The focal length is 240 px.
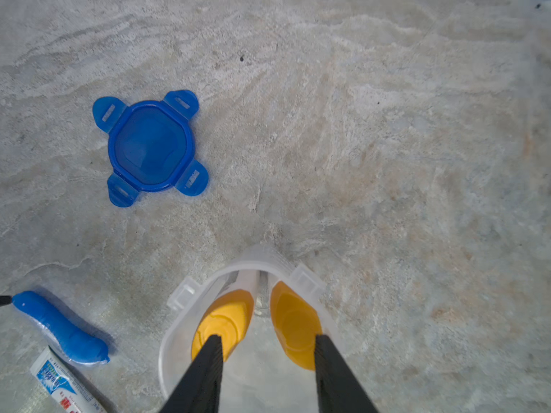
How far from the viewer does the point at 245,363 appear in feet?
0.80

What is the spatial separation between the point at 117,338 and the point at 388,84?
1.227 ft

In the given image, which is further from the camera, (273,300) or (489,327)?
(489,327)

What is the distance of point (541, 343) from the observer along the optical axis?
253 mm

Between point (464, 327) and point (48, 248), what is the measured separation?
1.425 feet

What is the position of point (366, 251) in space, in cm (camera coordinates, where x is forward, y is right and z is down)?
(25.2, 9.4, 4.4)

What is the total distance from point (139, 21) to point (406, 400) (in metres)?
0.46

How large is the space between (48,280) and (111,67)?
0.21 m

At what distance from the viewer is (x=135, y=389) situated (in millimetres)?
240

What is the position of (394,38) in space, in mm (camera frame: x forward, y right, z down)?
(262, 127, -168)

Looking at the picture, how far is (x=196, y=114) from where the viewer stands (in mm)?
254

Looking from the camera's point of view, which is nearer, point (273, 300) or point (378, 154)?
point (273, 300)

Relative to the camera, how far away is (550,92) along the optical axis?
0.865 feet

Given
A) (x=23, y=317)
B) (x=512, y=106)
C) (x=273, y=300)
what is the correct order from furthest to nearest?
(x=512, y=106)
(x=23, y=317)
(x=273, y=300)

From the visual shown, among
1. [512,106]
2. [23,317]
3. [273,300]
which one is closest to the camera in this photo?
[273,300]

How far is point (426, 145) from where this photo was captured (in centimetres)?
25.8

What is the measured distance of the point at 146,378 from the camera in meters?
0.24

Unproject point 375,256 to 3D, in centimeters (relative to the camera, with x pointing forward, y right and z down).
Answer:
(25.1, 10.3, 4.9)

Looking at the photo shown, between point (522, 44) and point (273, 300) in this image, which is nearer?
point (273, 300)

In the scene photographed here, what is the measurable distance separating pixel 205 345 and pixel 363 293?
204mm

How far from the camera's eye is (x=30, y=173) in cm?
24.6

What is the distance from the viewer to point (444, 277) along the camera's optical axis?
252 mm

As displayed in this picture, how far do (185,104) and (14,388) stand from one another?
318mm
